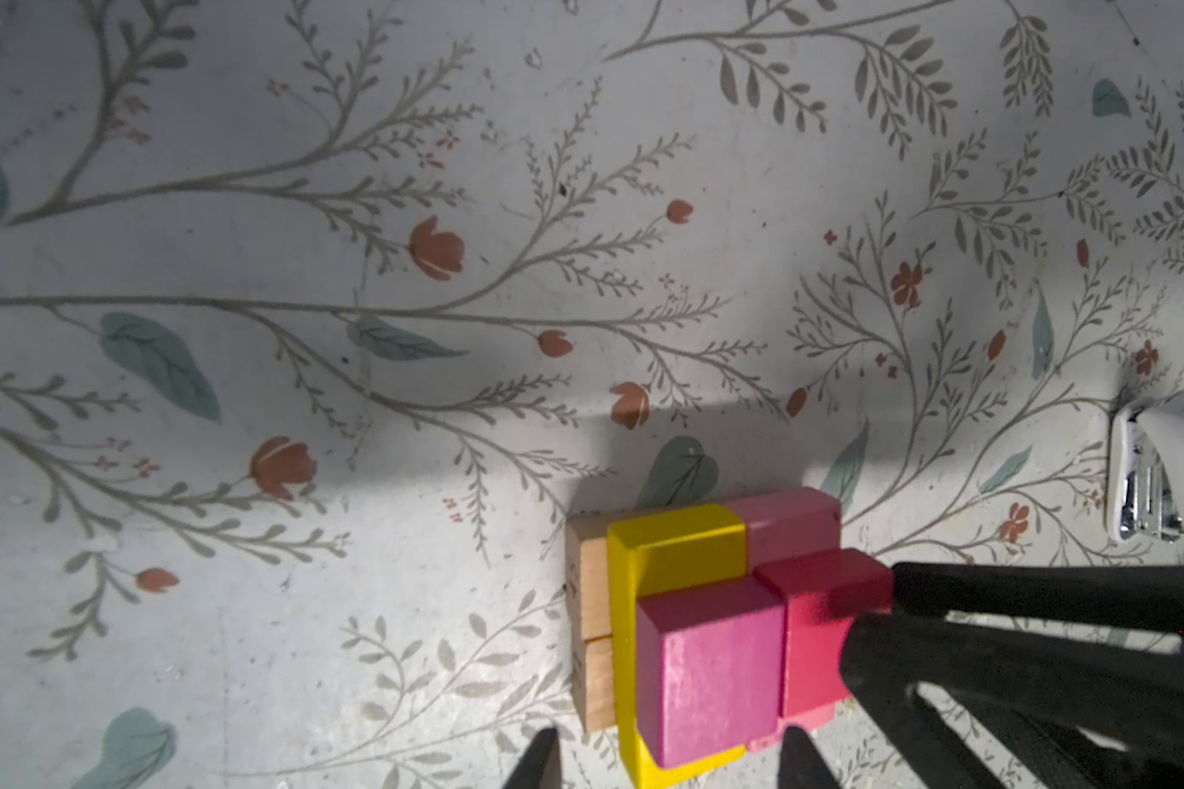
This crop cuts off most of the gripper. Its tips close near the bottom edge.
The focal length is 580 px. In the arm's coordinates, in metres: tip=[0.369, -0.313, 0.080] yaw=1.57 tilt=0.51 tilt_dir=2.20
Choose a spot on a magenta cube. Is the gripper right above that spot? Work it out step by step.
Magenta cube: at (709, 630)
Going straight down, the gripper lands at: (575, 624)
Error right in the image ~ 0.019 m
Error up in the image ~ 0.009 m
Image right, in the arm's axes = (cos(yaw), sin(yaw)) = (cos(1.57), sin(1.57)) = (0.001, 1.000)
Image up, in the arm's axes = (-sin(yaw), cos(yaw)) = (-1.000, 0.001)
Move = error right * image right + error up * image up = 0.019 * (0.001, 1.000) + 0.009 * (-1.000, 0.001) = (-0.009, 0.019) m
Target = tip + move = (0.369, -0.313) + (-0.009, 0.019) = (0.360, -0.294) m
Distance to move = sqrt((-0.009)**2 + 0.019**2) = 0.021 m
Lined up (within 0.02 m)? 0.021 >= 0.02, so no
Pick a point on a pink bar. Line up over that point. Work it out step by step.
Pink bar: at (834, 584)
Going straight down, the gripper lands at: (575, 624)
Error right in the image ~ 0.051 m
Error up in the image ~ 0.013 m
Image right, in the arm's axes = (cos(yaw), sin(yaw)) = (cos(1.57), sin(1.57)) = (0.001, 1.000)
Image up, in the arm's axes = (-sin(yaw), cos(yaw)) = (-1.000, 0.001)
Move = error right * image right + error up * image up = 0.051 * (0.001, 1.000) + 0.013 * (-1.000, 0.001) = (-0.013, 0.051) m
Target = tip + move = (0.369, -0.313) + (-0.013, 0.051) = (0.356, -0.262) m
Distance to move = sqrt((-0.013)**2 + 0.051**2) = 0.053 m
Already lined up (within 0.02 m)? 0.053 >= 0.02, so no
